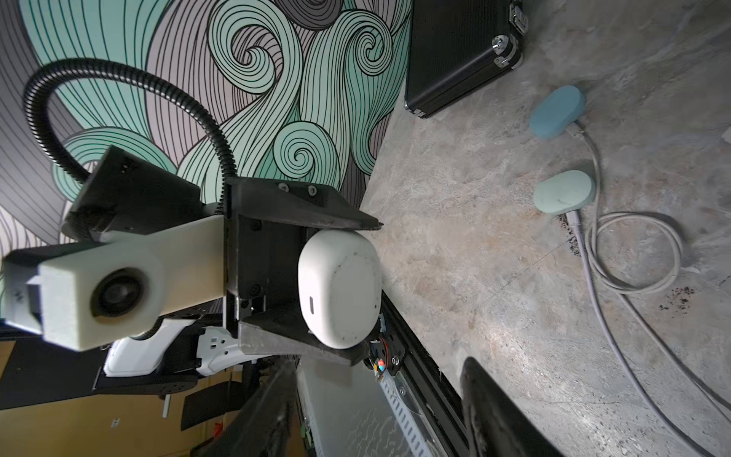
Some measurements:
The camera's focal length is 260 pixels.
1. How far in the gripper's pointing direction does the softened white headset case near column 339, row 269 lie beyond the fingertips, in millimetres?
36
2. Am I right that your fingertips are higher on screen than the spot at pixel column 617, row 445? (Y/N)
Y.
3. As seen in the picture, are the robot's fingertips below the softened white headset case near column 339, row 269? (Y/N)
Y.
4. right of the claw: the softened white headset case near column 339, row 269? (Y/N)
N.
